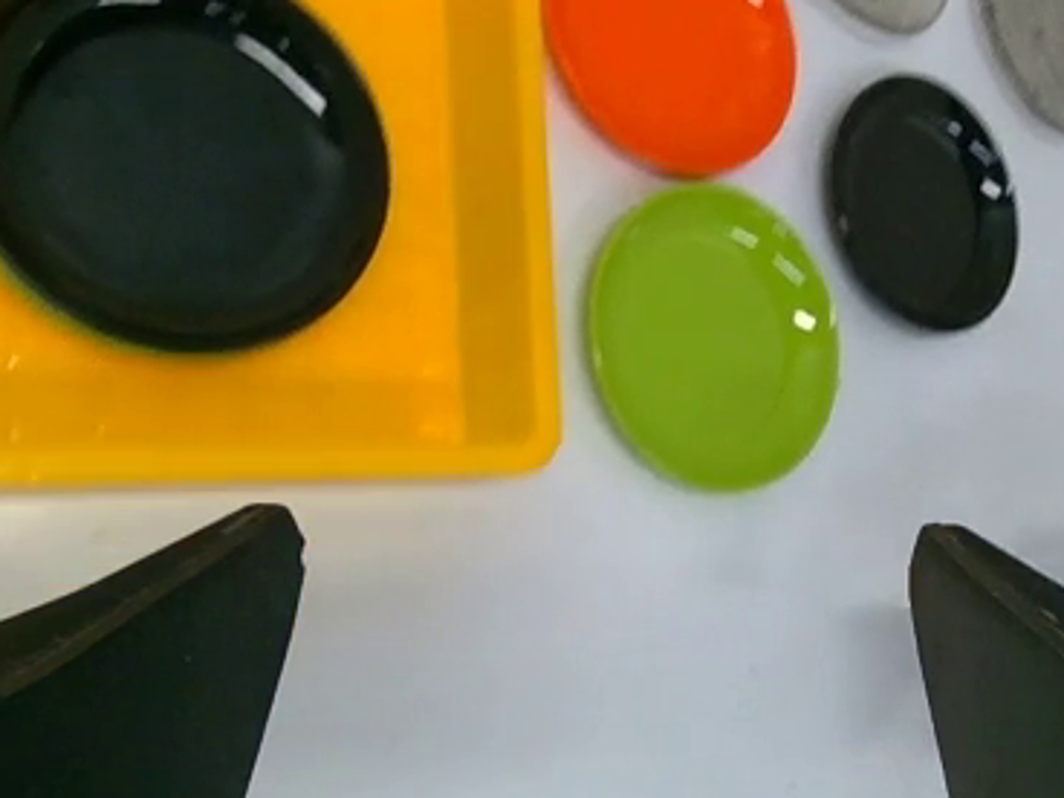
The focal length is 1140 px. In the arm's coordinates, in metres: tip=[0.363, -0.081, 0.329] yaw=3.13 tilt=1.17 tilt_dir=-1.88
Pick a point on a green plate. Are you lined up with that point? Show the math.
Green plate: pixel (712, 319)
Where the gripper would land if it went straight down: (131, 589)
Offset right in the image ≈ 0.254 m
Offset up in the image ≈ 0.139 m
Image right, in the arm's axes = (cos(yaw), sin(yaw)) = (cos(3.13), sin(3.13)) = (-1.000, 0.012)
Image up, in the arm's axes = (-sin(yaw), cos(yaw)) = (-0.012, -1.000)
Move = offset right * image right + offset up * image up = 0.254 * (-1.000, 0.012) + 0.139 * (-0.012, -1.000) = (-0.256, -0.136) m
Target = tip + move = (0.363, -0.081) + (-0.256, -0.136) = (0.107, -0.217) m
Distance to move = sqrt((-0.256)^2 + (-0.136)^2) = 0.290 m
Lined up (within 0.02 m)? 0.290 >= 0.02, so no
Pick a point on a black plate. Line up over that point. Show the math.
Black plate: pixel (166, 137)
Where the gripper would land if it went straight down: (131, 589)
Offset right in the image ≈ -0.006 m, ignoring height (the point only appears right of the landing spot because of the viewpoint)
Offset up in the image ≈ 0.162 m
Image right, in the arm's axes = (cos(yaw), sin(yaw)) = (cos(3.13), sin(3.13)) = (-1.000, 0.012)
Image up, in the arm's axes = (-sin(yaw), cos(yaw)) = (-0.012, -1.000)
Move = offset right * image right + offset up * image up = -0.006 * (-1.000, 0.012) + 0.162 * (-0.012, -1.000) = (0.004, -0.162) m
Target = tip + move = (0.363, -0.081) + (0.004, -0.162) = (0.367, -0.243) m
Distance to move = sqrt(0.004^2 + (-0.162)^2) = 0.162 m
Lined up already (within 0.02 m)? 0.162 >= 0.02, so no
